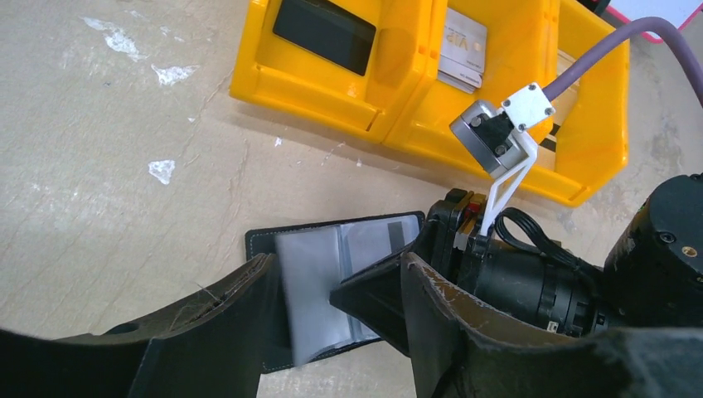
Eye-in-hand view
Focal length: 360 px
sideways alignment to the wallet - Left 0.7 inches.
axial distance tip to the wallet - 3.1 inches.
